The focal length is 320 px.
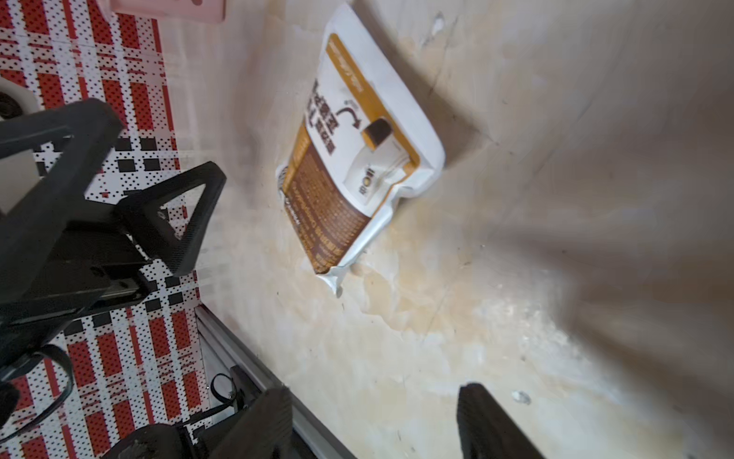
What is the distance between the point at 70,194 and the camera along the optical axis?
0.13 metres

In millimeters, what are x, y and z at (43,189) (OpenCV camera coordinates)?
(-133, -15, 130)

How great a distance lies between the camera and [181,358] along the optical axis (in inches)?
23.10

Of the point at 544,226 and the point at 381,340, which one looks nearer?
the point at 544,226

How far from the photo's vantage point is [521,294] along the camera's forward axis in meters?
0.12

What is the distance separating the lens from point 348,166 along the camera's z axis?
0.484ft

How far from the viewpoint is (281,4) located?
216 mm

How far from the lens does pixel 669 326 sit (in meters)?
0.09

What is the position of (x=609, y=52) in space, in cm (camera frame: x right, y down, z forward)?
(7.0, -4.7, 9.0)

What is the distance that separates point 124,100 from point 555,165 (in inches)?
24.66

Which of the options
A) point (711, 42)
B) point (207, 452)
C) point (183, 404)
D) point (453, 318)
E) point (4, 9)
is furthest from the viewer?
point (183, 404)

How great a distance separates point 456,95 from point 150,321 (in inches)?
24.50

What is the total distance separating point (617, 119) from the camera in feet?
0.30

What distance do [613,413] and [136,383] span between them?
676 mm

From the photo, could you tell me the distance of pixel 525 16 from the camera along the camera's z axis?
0.10m

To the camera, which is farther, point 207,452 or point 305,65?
point 207,452

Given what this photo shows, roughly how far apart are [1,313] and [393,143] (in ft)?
0.60

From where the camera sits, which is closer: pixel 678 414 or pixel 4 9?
pixel 678 414

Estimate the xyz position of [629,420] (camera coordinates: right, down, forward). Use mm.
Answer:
(85, 58, 101)

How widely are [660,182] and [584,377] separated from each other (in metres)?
0.06

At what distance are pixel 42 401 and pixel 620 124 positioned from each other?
71.7cm

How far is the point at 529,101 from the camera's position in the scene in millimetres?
108

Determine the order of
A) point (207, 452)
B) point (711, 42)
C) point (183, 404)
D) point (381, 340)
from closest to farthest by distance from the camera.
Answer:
point (711, 42) < point (381, 340) < point (207, 452) < point (183, 404)
